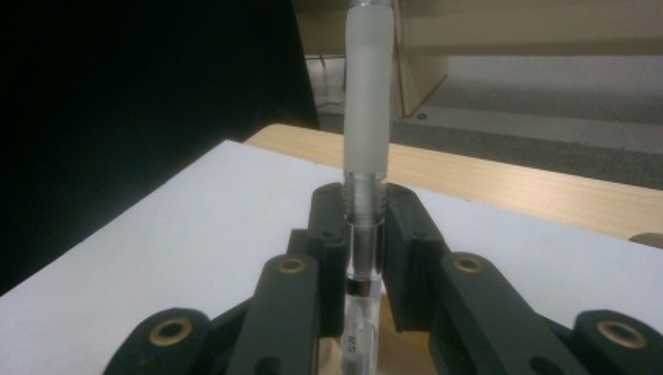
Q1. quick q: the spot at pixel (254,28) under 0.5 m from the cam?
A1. No.

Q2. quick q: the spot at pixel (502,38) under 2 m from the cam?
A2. Yes.

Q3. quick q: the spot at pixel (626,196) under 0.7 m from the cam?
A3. Yes.

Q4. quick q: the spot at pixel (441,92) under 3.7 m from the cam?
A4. Yes.

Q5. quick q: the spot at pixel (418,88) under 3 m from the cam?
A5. Yes.

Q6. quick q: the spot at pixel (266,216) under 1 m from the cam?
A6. Yes.

